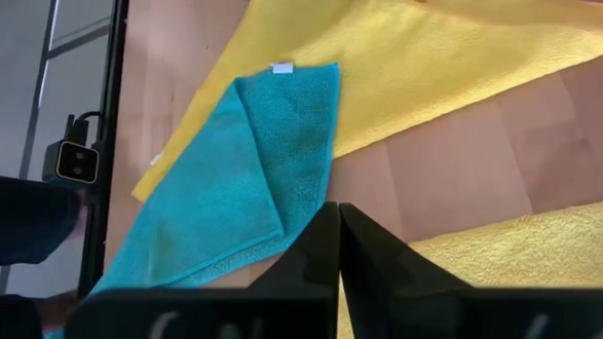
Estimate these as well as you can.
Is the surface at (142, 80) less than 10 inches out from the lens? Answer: No.
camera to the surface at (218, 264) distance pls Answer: 12.4 inches.
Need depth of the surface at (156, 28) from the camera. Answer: 17.9 inches.
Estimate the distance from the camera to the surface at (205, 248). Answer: 12.7 inches.
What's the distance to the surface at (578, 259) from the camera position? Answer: 8.3 inches.
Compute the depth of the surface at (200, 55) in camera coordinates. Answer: 16.0 inches.
